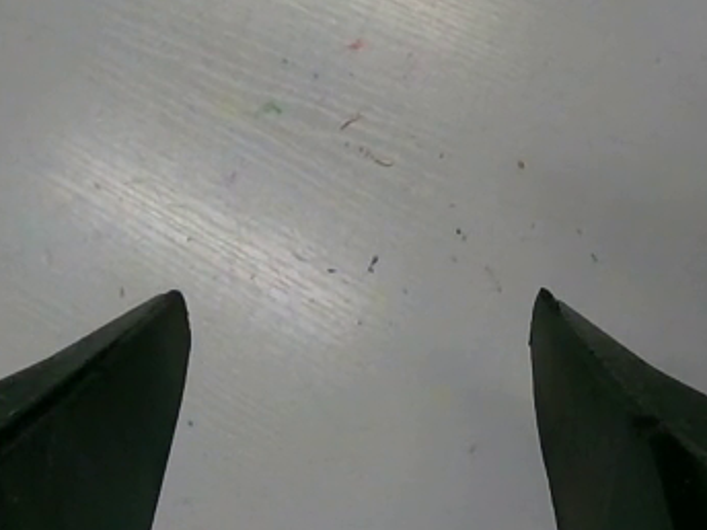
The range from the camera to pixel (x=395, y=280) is 29.2 centimetres.
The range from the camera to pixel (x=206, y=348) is 31.6 centimetres.
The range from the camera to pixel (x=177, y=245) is 31.5 centimetres.
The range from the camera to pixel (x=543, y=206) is 27.5 centimetres.
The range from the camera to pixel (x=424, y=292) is 29.0 centimetres.
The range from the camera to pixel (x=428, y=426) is 29.5 centimetres.
